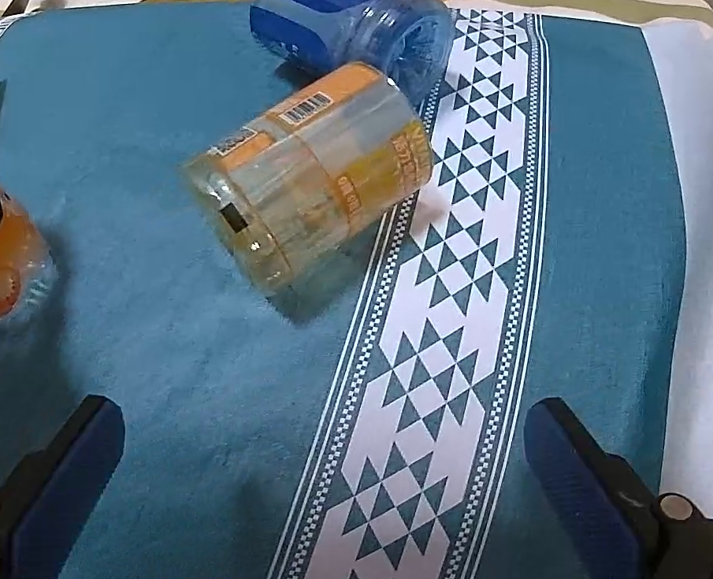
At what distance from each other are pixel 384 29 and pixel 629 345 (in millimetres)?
160

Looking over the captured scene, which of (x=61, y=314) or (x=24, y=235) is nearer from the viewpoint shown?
(x=24, y=235)

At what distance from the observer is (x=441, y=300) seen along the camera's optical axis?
0.609ft

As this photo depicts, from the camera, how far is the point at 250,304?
0.628 feet

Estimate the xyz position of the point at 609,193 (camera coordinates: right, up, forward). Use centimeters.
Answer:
(11.8, 4.2, 20.0)

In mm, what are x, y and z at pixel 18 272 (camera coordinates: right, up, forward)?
(-145, 5, 172)

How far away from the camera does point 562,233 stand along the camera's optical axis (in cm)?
19.3

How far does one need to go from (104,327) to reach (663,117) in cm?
30.2

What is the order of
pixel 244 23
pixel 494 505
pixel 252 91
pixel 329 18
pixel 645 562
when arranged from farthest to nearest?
pixel 244 23
pixel 252 91
pixel 329 18
pixel 494 505
pixel 645 562

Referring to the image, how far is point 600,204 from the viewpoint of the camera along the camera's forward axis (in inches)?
7.77

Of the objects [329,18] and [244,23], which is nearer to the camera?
[329,18]

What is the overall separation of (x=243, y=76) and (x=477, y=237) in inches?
6.13

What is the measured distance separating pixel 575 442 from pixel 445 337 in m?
0.092

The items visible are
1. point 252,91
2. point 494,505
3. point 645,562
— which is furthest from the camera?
point 252,91

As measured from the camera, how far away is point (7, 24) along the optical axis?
0.313 m

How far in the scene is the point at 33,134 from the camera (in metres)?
0.243

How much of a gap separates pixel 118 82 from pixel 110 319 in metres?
0.160

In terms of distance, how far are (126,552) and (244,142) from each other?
159 millimetres

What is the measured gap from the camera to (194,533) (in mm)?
155

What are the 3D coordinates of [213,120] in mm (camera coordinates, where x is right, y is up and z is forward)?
(-74, 87, 233)

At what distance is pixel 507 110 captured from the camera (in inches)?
8.83

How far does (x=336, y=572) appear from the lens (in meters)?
0.148
